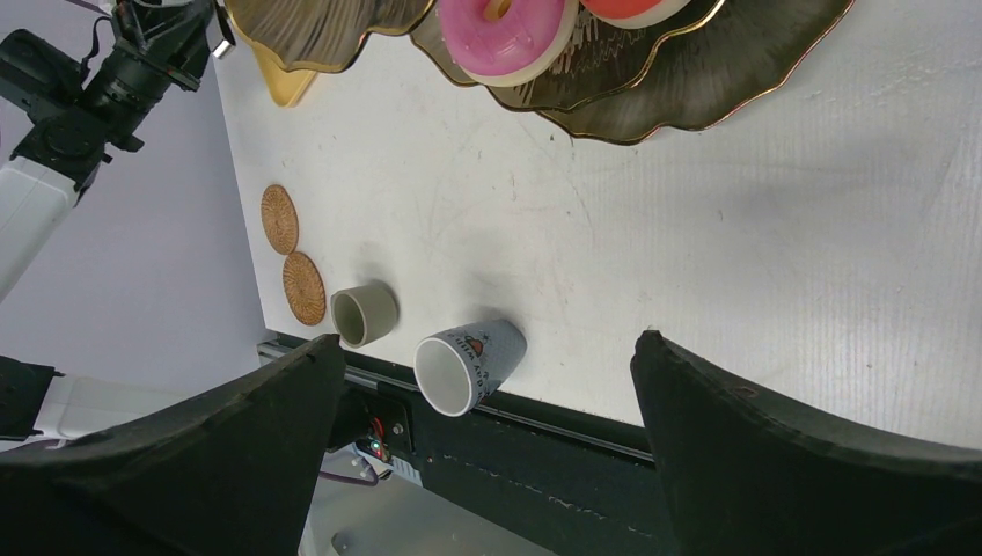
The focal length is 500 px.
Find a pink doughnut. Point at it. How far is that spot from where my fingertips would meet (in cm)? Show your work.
Where the fingertips would meet: pixel (487, 342), depth ~ 14.9 cm
Pink doughnut: pixel (506, 35), depth ~ 22.2 cm
Forward = object depth - fingertip depth = 22.2 - 14.9 = 7.3 cm
Right of the fingertips ~ 0.8 cm
Down from the fingertips ~ -12.8 cm
Total distance = sqrt(forward**2 + right**2 + down**2) = sqrt(7.3**2 + 0.8**2 + (-12.8)**2) = 14.8 cm
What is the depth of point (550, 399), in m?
0.46
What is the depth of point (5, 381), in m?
0.42
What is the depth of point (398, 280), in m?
0.56
